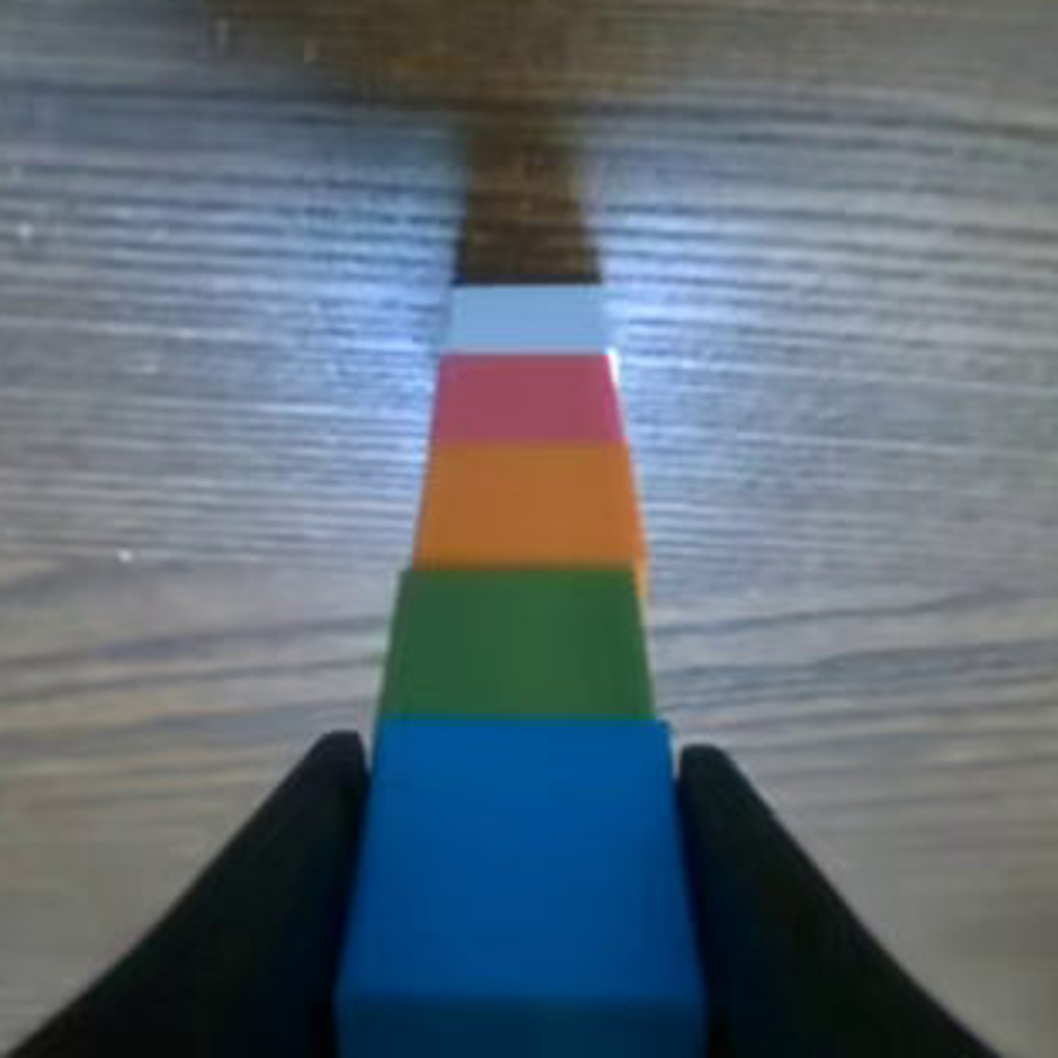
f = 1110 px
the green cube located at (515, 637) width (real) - 2.3 centimetres
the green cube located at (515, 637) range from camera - 10.1 centimetres
